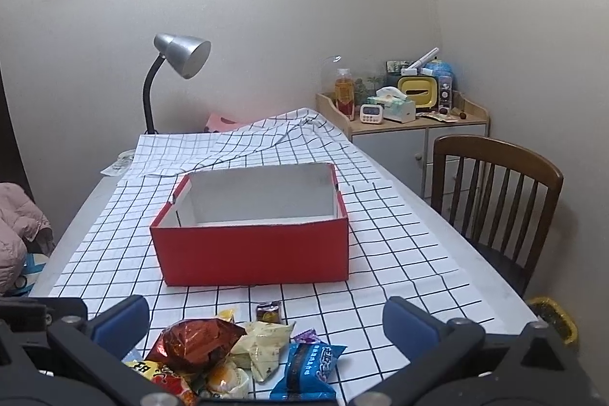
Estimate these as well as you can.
Numbering the items starting from the image's left edge, which gets number 1, the desk lamp or the blue packet at <308, 371>? Answer: the desk lamp
Would cropping away the left half of the photo leave the desk lamp in it? Answer: no
If the desk lamp gets picked up only if it is not closer to the camera than the blue packet at <308, 371>, does the desk lamp get picked up? Answer: yes
